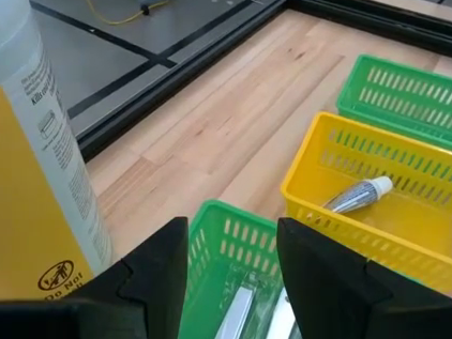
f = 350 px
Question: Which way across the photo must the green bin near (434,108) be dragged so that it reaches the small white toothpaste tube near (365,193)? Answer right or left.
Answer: left

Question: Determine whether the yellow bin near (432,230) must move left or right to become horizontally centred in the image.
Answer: left

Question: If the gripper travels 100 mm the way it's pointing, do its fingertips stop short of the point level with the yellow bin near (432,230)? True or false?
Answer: true

